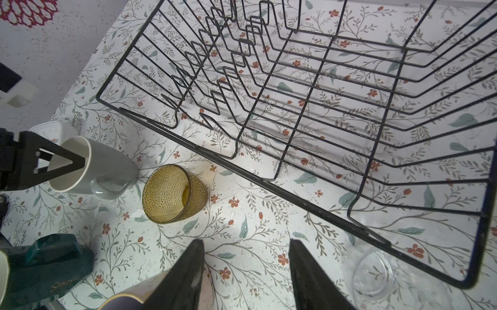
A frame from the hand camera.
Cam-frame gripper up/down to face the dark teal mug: down
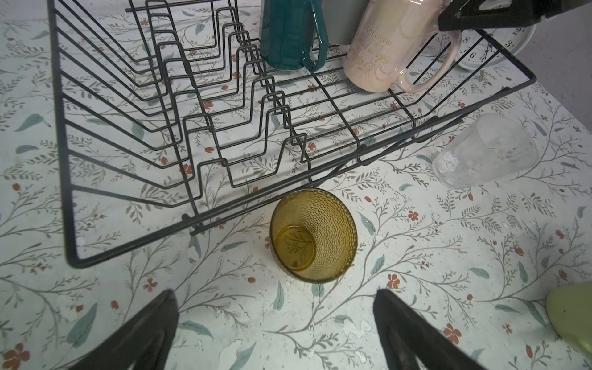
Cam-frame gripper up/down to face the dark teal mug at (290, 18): up
